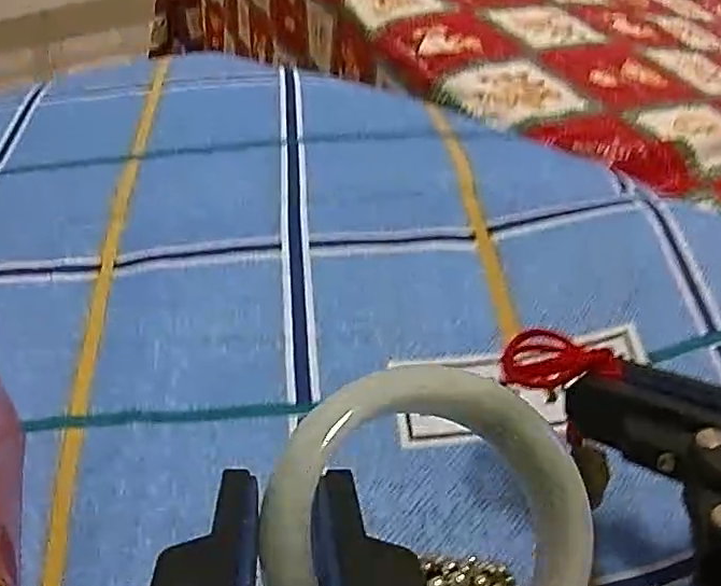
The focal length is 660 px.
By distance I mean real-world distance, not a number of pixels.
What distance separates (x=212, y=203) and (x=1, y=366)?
0.388 ft

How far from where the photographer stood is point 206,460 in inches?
7.97

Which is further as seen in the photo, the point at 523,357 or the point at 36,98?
the point at 36,98

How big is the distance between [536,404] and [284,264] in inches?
4.44

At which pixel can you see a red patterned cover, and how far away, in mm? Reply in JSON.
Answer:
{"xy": [650, 49], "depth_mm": 507}

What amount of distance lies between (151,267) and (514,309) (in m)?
0.146

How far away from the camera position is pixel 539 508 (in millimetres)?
135

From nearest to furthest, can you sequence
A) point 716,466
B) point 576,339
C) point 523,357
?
1. point 716,466
2. point 523,357
3. point 576,339

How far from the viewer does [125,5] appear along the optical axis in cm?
199.7

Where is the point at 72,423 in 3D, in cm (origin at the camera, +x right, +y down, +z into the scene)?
(-9.7, 4.4, 20.7)

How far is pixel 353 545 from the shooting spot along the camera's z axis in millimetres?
95

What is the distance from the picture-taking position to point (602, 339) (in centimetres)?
23.9

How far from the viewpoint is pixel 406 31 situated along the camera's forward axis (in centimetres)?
51.9

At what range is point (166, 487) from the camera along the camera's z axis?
194 mm

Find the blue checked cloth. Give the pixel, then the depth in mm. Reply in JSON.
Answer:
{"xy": [165, 245], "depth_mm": 271}

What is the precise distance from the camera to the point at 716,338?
8.95 inches

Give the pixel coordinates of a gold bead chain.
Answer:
(471, 584)

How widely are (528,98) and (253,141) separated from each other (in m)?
0.207

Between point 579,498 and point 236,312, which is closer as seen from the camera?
point 579,498

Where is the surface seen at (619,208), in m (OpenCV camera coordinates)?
(0.114, -0.037, 0.275)

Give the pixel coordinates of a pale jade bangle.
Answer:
(532, 436)
